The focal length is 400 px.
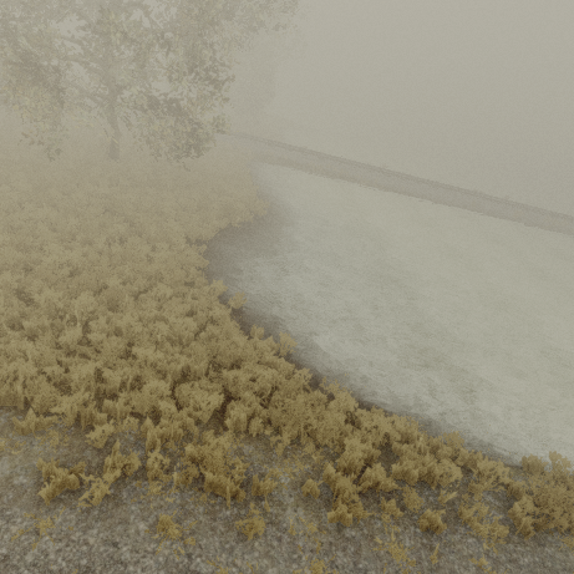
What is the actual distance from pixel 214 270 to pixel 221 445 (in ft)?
24.2

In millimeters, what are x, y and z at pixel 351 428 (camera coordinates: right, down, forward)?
(1293, 2899, 8047)

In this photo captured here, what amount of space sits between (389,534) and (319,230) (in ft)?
49.3

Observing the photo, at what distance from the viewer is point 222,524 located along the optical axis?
18.6 ft

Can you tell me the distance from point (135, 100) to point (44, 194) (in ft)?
17.4

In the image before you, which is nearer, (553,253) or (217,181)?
(217,181)

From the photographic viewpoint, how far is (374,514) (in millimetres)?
6541

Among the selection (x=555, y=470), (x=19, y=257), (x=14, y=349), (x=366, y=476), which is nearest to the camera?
(x=366, y=476)

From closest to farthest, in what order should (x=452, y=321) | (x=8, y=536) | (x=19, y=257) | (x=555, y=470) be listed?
(x=8, y=536), (x=555, y=470), (x=19, y=257), (x=452, y=321)

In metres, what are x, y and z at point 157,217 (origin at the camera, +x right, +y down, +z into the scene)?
(-4.94, -2.61, 14.97)

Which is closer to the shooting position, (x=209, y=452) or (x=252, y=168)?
(x=209, y=452)

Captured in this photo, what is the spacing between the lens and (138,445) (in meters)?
6.47

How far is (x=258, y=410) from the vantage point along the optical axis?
768cm

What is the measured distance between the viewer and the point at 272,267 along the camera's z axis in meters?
14.7

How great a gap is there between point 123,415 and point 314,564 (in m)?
3.82

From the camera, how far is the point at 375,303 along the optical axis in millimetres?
14568

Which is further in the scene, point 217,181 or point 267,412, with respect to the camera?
point 217,181

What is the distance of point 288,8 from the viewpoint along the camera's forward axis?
19.1m

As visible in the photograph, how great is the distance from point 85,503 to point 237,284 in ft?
26.7

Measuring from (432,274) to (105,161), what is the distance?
1667 centimetres

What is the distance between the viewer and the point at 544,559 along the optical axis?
6693 millimetres
